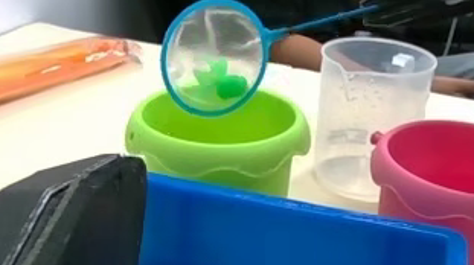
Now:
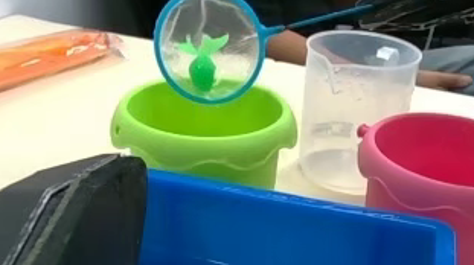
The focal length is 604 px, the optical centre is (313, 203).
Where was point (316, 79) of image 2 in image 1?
[331, 86]
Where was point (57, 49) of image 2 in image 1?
[77, 56]
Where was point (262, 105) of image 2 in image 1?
[275, 112]
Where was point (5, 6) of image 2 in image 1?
[27, 14]
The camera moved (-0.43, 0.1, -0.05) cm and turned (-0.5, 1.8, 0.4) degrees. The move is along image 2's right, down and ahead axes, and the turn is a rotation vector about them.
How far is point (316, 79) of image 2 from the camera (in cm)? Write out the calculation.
Match in image 1: (331, 86)
Lens distortion: small
With the camera's turn undone = (331, 86) rotated by (0.5, -1.8, -0.4) degrees = (311, 81)
Shift in x = 311 − 316 = -5 px, too small to triangulate
Depth ≈ 46.0 cm
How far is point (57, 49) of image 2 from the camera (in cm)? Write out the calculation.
Match in image 1: (77, 56)
Lens distortion: small
With the camera's turn undone = (77, 56) rotated by (0.5, -1.8, -0.4) degrees = (53, 50)
Shift in x = 53 − 57 = -4 px, too small to triangulate
Depth ≈ 68.3 cm
